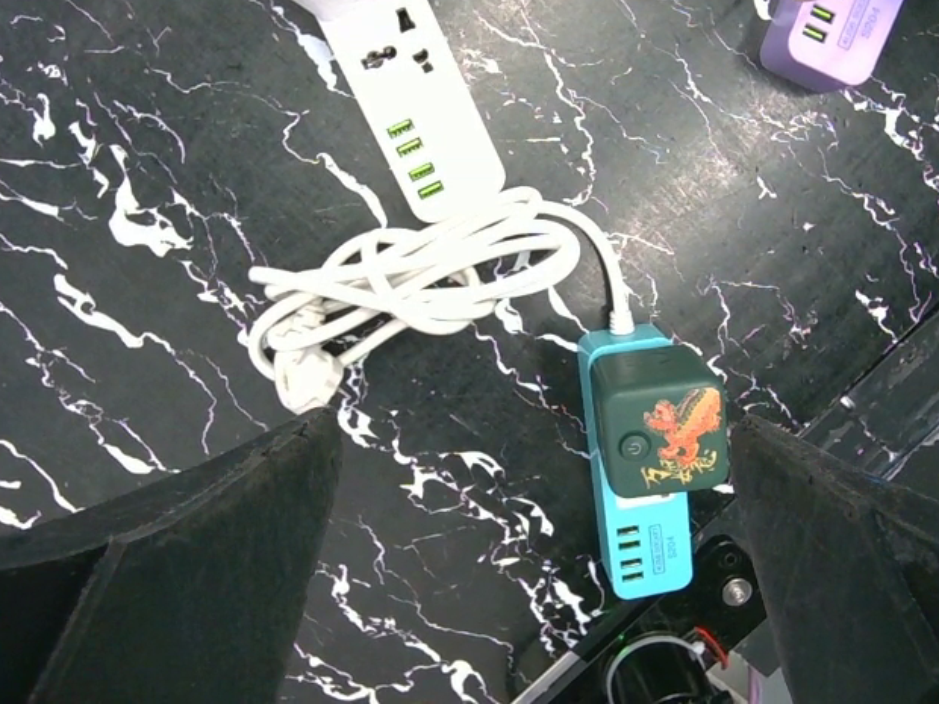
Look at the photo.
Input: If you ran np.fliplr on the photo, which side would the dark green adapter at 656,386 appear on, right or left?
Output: left
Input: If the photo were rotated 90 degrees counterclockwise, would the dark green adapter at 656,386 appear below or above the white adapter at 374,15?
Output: above
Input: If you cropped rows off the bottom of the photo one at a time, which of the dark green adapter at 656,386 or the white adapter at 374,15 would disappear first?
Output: the dark green adapter
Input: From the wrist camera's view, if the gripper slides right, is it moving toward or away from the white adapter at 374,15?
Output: away from
